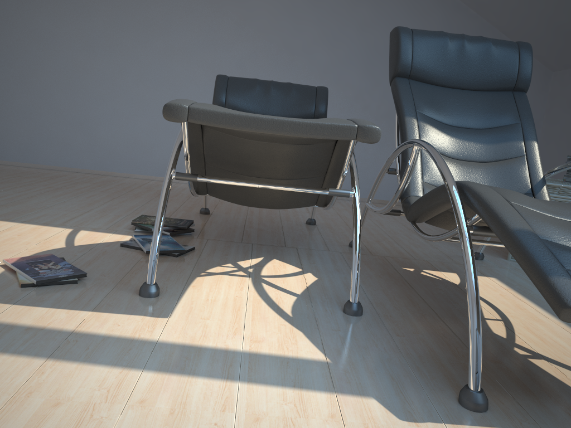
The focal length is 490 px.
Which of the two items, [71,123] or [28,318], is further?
[71,123]

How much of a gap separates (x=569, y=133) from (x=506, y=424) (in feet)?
13.7

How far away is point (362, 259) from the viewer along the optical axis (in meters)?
2.70

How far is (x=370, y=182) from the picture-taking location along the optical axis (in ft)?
16.7

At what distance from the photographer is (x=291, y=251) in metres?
2.70

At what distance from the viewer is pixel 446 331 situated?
1.79 metres

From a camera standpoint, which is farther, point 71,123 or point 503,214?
point 71,123

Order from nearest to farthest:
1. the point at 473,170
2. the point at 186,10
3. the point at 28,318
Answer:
the point at 28,318 → the point at 473,170 → the point at 186,10

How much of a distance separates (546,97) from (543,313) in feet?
12.0

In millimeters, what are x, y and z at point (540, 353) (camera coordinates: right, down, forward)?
(865, 474, 1677)

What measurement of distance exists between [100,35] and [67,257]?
10.8 ft

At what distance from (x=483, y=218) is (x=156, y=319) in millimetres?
1060

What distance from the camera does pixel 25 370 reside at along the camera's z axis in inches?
47.9

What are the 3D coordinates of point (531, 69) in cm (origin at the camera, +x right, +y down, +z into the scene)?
(128, -75, 256)

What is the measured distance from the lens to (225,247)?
262 cm

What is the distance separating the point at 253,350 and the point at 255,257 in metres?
1.06

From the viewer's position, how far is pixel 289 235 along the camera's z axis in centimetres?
310

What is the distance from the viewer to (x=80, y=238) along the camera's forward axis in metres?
2.49

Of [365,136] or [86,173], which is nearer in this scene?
[365,136]

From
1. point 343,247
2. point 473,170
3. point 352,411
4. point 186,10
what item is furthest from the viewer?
point 186,10

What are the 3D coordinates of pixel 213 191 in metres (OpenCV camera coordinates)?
(-0.35, -0.11, 2.39)

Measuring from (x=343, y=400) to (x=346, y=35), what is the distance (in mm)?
4230

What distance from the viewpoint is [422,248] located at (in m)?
3.15
